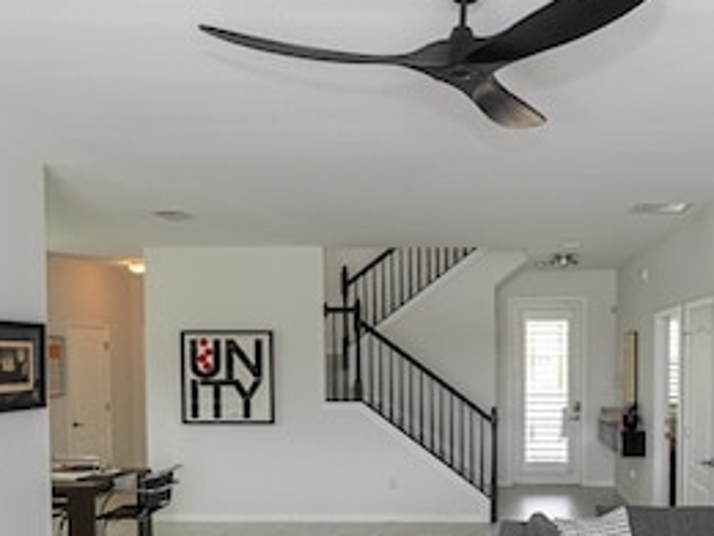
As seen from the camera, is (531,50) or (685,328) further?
(685,328)

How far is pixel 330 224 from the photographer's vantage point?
6925 millimetres

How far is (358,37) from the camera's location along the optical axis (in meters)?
2.99

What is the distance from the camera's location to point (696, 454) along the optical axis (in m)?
5.74

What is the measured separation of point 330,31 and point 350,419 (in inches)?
231

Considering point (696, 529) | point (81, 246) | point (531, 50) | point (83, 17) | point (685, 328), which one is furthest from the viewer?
point (81, 246)

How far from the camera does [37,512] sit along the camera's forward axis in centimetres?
468

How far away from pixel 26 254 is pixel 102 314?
549 centimetres

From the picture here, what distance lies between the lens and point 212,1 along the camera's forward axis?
2.78 meters

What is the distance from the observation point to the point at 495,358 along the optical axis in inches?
378

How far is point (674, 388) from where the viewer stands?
670 cm

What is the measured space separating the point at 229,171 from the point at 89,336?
529 cm

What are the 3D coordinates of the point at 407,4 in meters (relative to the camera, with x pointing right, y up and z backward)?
(0.18, 0.80, -2.72)

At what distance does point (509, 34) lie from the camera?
2.14m

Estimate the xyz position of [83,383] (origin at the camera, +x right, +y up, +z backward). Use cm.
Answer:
(-298, -134, -952)

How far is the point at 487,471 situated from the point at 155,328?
3.84 m

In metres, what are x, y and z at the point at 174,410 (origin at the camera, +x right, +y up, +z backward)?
(-1.82, -1.49, -8.56)

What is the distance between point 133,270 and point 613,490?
6.56 metres

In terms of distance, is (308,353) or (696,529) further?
(308,353)

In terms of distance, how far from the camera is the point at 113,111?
157 inches

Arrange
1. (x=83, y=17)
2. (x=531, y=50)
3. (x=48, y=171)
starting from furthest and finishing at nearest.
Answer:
(x=48, y=171) → (x=83, y=17) → (x=531, y=50)

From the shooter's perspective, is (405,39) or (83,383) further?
(83,383)

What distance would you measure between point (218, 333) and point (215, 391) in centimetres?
58
